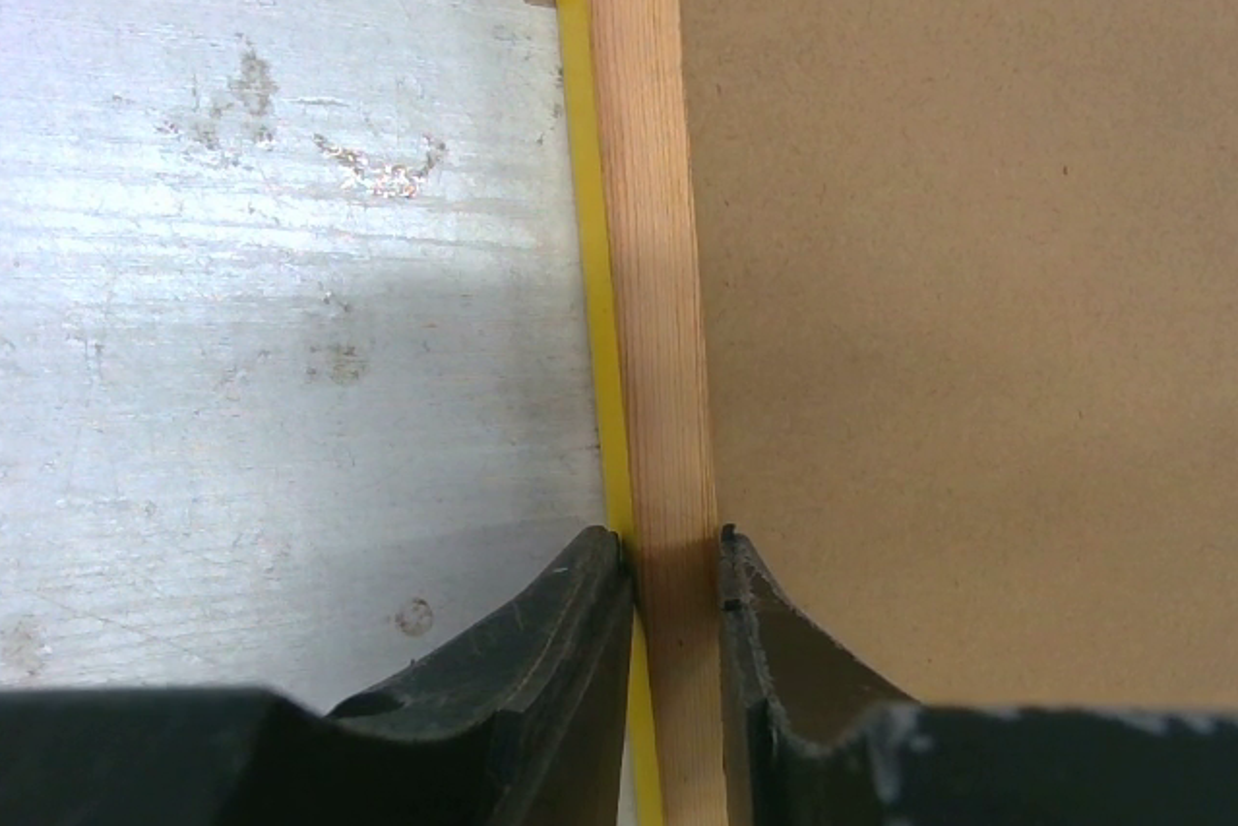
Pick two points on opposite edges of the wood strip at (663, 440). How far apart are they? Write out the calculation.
True size ≈ 1.4 cm
Endpoints: (630, 443), (707, 438)
Size in pixels = sqrt((707 - 630)^2 + (443 - 438)^2) = 77 px
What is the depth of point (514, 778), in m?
0.061
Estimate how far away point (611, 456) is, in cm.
14.7
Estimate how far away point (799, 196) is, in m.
0.150
